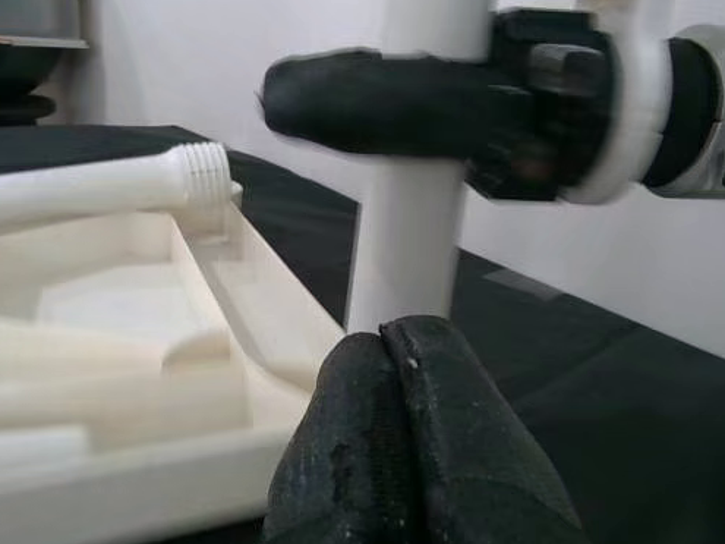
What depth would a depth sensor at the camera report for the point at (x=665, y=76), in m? 0.173
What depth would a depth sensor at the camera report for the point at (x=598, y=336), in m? 0.418
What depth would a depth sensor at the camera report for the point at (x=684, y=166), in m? 0.191
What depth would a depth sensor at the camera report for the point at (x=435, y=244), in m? 0.191
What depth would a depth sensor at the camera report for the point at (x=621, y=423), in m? 0.326
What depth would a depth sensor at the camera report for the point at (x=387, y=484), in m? 0.061
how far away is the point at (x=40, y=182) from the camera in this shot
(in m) 0.366
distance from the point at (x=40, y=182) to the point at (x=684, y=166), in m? 0.352
